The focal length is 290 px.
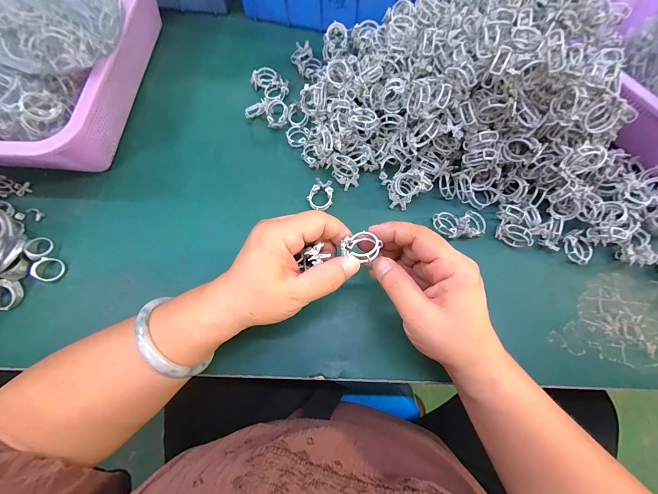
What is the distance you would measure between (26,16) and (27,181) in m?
0.169

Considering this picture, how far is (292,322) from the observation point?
28.2 cm

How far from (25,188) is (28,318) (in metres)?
0.145

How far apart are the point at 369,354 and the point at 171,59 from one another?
1.451 feet

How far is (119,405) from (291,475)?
0.130 m

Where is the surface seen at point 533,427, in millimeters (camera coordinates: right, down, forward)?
(136, 120, 195)

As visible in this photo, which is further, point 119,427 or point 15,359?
point 15,359

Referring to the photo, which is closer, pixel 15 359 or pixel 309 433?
pixel 309 433

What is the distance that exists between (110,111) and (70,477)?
0.317 meters

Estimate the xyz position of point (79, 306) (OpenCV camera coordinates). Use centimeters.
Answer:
(-23.8, 5.7, 27.9)

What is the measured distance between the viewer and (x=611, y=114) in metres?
0.243

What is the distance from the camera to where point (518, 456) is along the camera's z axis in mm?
205

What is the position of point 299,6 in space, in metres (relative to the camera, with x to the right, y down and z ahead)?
(-0.039, -0.311, 0.379)

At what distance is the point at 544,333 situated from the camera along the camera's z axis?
273mm

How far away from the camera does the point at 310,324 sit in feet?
0.921

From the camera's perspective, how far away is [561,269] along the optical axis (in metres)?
0.292

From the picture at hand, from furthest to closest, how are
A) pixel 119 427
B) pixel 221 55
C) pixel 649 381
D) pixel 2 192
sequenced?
pixel 221 55
pixel 2 192
pixel 649 381
pixel 119 427

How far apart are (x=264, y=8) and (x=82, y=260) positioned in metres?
0.383

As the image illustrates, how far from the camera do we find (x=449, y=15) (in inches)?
11.04

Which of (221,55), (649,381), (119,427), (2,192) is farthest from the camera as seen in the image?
(221,55)

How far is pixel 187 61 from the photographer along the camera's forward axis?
0.388 meters

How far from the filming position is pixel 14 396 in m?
0.205

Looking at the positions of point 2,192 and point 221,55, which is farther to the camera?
point 221,55
